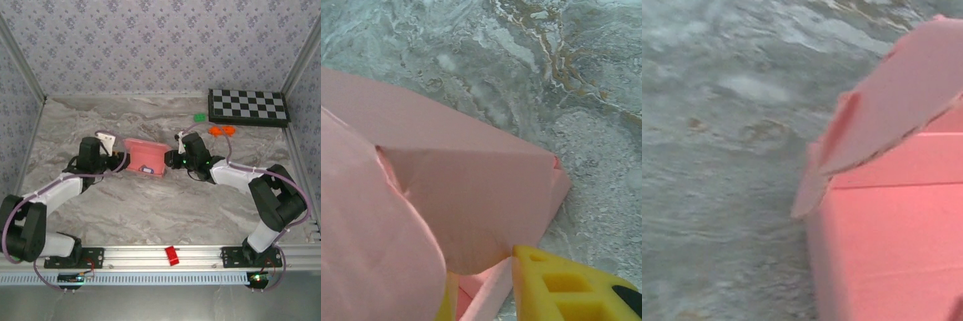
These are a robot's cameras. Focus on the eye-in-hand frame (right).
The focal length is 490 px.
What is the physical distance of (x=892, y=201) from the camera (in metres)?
0.22

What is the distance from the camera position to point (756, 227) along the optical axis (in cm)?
21.1

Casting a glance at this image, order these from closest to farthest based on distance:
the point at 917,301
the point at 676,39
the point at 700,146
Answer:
1. the point at 917,301
2. the point at 700,146
3. the point at 676,39

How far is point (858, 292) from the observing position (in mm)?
200

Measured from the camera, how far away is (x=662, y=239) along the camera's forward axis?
0.20 m

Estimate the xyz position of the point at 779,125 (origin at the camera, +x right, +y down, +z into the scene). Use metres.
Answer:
(-0.010, -0.016, 0.237)

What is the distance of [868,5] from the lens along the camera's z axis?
0.927 ft

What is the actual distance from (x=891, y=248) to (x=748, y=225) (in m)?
0.06

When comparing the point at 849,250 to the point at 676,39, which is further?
the point at 676,39

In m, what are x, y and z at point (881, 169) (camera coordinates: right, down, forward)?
(0.034, 0.004, 0.209)

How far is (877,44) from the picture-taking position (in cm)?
26.9

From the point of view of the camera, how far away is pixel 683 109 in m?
0.23

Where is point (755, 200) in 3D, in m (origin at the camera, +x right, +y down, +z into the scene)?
(-0.020, 0.017, 0.217)

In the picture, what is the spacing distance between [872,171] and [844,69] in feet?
0.23

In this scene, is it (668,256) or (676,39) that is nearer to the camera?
(668,256)

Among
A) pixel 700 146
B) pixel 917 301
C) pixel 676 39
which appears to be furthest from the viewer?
pixel 676 39

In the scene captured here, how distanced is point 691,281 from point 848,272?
62 millimetres

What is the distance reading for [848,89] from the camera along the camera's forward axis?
0.828ft

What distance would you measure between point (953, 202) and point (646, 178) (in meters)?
0.14

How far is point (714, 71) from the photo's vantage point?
0.25m

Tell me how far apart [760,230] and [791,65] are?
0.09 meters

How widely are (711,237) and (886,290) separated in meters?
0.07
